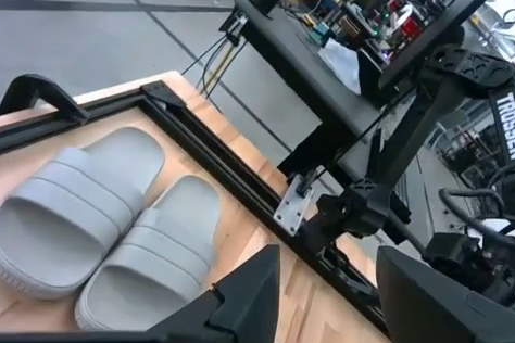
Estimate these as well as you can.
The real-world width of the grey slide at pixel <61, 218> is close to 3.6 inches.
